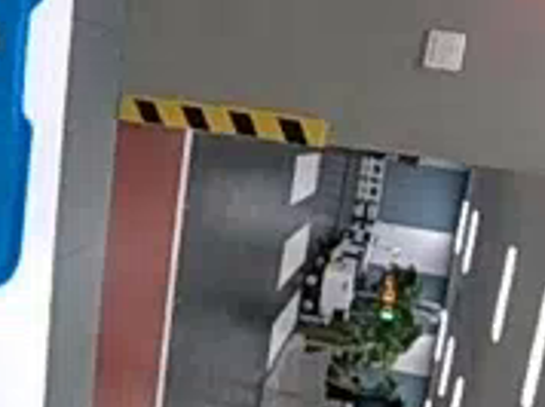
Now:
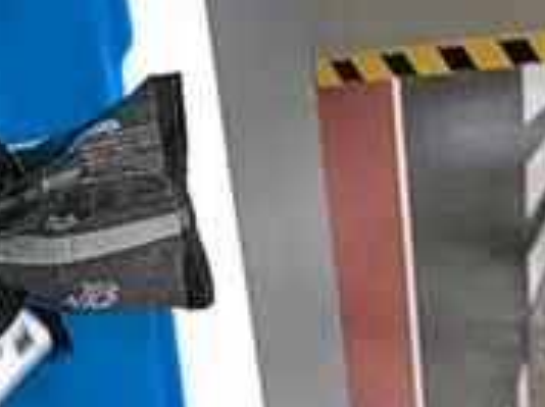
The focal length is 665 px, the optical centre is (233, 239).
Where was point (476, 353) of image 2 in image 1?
[213, 402]
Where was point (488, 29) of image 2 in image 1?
[272, 107]
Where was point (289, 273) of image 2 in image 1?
[59, 284]
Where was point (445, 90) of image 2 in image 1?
[230, 157]
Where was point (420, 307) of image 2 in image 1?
[173, 347]
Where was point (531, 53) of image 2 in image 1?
[301, 134]
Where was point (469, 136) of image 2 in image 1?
[242, 203]
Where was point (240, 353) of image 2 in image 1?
[43, 268]
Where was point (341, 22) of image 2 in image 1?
[152, 69]
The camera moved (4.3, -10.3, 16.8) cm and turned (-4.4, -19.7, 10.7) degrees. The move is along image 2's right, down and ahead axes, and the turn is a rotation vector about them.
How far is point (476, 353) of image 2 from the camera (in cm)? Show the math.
In image 1: (213, 402)
Lens distortion: small
Without the rotation = (213, 402) rotated by (4.4, 19.7, -10.7) degrees = (474, 335)
Parallax in y = 335 - 353 = -18 px
Pixels from centre = 335 - 239 = 96 px
Depth = (focal length * move down - pixels from centre * move ahead) / parallax = (665 * (-10.3) - 96 * 16.8) / (-18) = (-6849.5 - 1612.8) / (-18) = -8462.3 / (-18) = 470.1 cm
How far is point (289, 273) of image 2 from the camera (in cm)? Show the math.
In image 1: (59, 284)
Lens distortion: small
Without the rotation = (59, 284) rotated by (4.4, 19.7, -10.7) degrees = (297, 242)
Parallax in y = 242 - 273 = -31 px
Pixels from centre = 242 - 239 = 3 px
Depth = (focal length * move down - pixels from centre * move ahead) / parallax = (665 * (-10.3) - 3 * 16.8) / (-31) = (-6849.5 - 50.4) / (-31) = -6899.9 / (-31) = 222.6 cm
